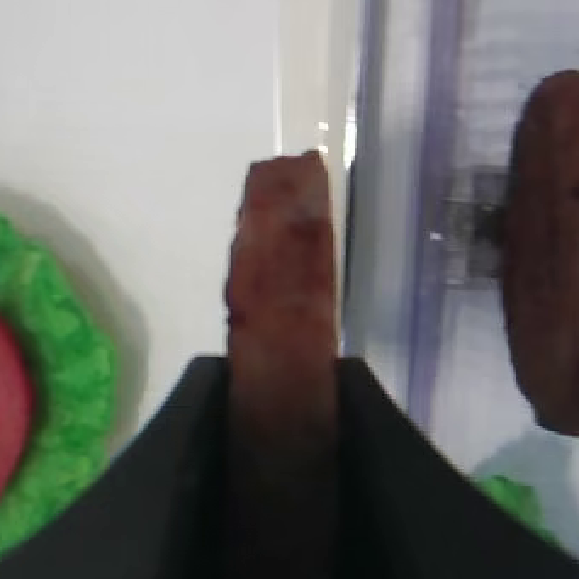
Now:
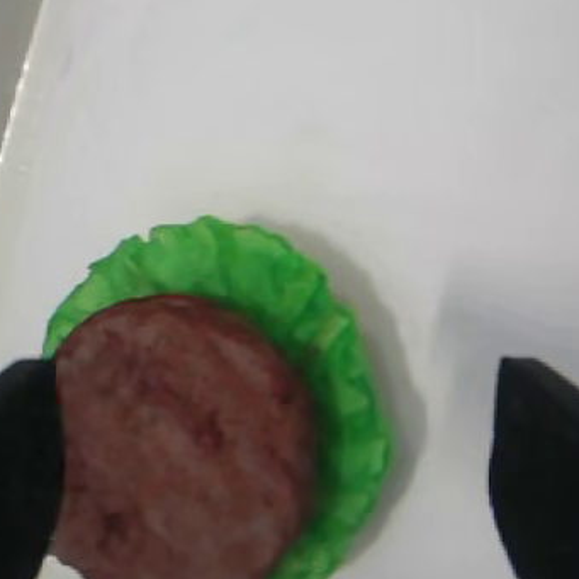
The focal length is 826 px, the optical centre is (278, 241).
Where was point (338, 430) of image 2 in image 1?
[56, 350]
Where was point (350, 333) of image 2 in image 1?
[43, 263]
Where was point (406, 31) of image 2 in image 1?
out of view
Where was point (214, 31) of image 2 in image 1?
out of view
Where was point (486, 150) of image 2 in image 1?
[123, 72]
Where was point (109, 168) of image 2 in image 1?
out of view
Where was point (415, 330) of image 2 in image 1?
[108, 245]
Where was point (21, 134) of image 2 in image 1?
out of view
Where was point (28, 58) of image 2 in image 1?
out of view
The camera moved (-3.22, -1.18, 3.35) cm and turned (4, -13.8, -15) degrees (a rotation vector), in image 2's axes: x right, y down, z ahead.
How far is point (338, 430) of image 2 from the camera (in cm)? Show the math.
Same point in image 1: (56, 350)
Lens distortion: small
With the camera's turn undone = (56, 350) rotated by (-4, 13.8, 15) degrees = (230, 369)
Shift in x = 230 - 338 = -108 px
Pixels from centre = 230 - 278 = -48 px
Depth = (focal length · move right - pixels from centre · move ahead) / shift = (826 · (-3.22) - (-48) · 3.35) / (-108) = (-2659.72 - (-160.8)) / (-108) = -2498.92 / (-108) = 23.1 cm
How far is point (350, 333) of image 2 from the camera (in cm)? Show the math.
Same point in image 1: (43, 263)
Lens distortion: small
With the camera's turn undone = (43, 263) rotated by (-4, 13.8, 15) degrees = (240, 285)
Shift in x = 240 - 350 = -110 px
Pixels from centre = 240 - 278 = -38 px
Depth = (focal length · move right - pixels from centre · move ahead) / shift = (826 · (-3.22) - (-38) · 3.35) / (-110) = (-2659.72 - (-127.3)) / (-110) = -2532.42 / (-110) = 23.0 cm
